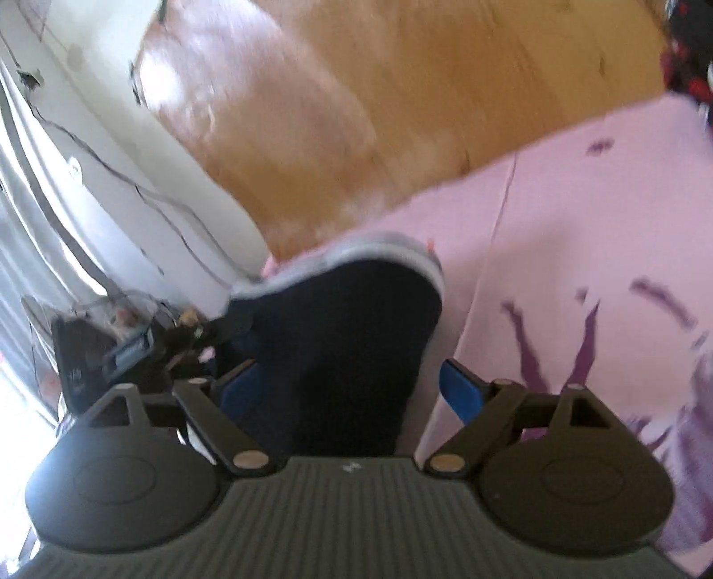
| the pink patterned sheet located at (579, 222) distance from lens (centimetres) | 20.2 |
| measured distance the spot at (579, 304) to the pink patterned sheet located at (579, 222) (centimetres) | 8.2 |
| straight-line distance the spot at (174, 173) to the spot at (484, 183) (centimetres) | 63.6 |
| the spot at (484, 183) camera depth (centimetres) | 36.5 |
